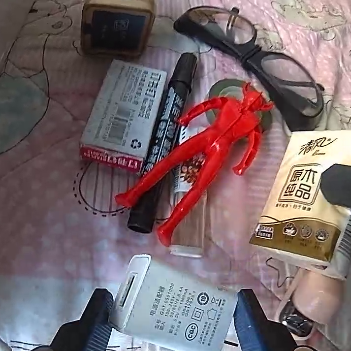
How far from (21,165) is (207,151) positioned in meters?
0.11

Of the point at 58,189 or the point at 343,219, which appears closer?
the point at 343,219

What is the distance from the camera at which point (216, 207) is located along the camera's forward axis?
0.18 m

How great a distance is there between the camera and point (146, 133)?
169 millimetres

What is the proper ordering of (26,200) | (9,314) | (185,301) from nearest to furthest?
1. (185,301)
2. (9,314)
3. (26,200)

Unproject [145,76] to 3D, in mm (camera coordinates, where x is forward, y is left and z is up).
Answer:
(187, 19, 64)

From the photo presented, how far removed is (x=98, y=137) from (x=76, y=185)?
0.095ft

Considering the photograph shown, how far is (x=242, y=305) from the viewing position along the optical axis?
0.339ft

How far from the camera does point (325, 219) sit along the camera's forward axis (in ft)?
0.41

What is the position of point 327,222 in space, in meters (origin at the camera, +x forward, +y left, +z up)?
(0.124, -0.069, -0.020)

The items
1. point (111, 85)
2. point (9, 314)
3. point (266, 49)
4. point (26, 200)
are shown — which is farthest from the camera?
point (266, 49)

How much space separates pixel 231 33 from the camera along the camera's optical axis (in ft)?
0.82

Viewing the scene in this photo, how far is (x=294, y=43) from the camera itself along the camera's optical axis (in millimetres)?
275

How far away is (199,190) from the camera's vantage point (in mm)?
163

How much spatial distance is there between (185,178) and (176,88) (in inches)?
2.50

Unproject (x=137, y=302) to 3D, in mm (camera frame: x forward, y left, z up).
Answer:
(94, 13, -42)

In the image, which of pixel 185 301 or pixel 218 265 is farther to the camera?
pixel 218 265

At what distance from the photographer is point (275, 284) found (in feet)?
0.55

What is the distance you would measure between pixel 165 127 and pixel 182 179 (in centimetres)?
3.3

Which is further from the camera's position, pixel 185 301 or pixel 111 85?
pixel 111 85

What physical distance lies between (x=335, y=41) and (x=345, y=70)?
52 mm

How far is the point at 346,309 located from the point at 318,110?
0.15 m

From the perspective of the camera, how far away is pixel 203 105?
0.18m
